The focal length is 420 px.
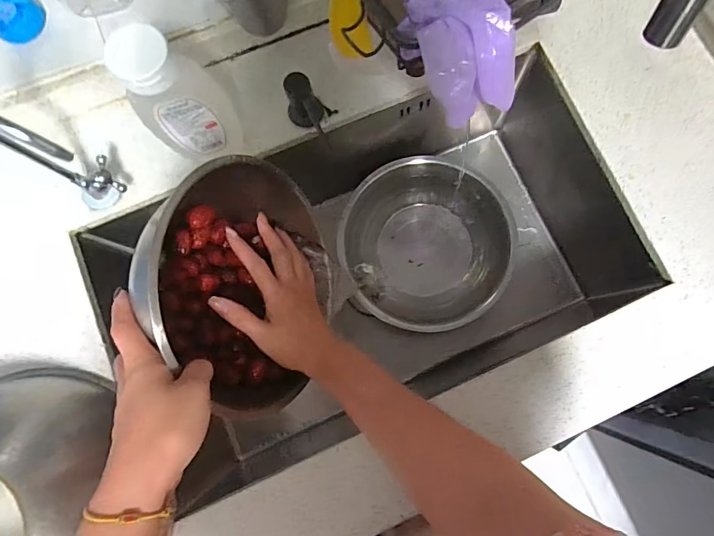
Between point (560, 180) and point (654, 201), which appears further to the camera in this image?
point (560, 180)

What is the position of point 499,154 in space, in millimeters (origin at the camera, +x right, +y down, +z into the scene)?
(254, -202, 716)

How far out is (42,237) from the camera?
0.628 meters

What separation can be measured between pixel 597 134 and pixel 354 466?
0.488 m

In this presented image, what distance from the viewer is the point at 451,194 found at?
0.673 m

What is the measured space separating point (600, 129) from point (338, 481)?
20.43 inches

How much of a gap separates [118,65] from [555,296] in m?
0.656

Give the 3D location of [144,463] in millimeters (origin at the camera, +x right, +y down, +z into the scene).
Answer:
(-124, 116, 262)

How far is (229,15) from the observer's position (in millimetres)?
514

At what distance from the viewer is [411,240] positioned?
69.8 centimetres

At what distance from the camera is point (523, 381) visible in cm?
45.3

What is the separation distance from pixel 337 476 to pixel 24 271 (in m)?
0.510

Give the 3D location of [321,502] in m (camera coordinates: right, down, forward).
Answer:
(-0.036, 0.254, 0.457)

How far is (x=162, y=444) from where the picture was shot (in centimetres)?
27.0

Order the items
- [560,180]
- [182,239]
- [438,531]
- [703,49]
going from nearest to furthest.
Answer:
[438,531] → [182,239] → [703,49] → [560,180]

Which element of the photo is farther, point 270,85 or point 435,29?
point 270,85

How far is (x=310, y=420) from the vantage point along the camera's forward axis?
0.686 metres

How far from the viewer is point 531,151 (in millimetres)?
668

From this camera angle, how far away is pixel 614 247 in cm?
54.6

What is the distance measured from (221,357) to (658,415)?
95.0 centimetres

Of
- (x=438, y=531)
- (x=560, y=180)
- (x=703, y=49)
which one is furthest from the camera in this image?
(x=560, y=180)

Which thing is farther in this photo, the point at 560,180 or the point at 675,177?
the point at 560,180

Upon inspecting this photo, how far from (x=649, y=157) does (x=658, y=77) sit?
0.106 meters
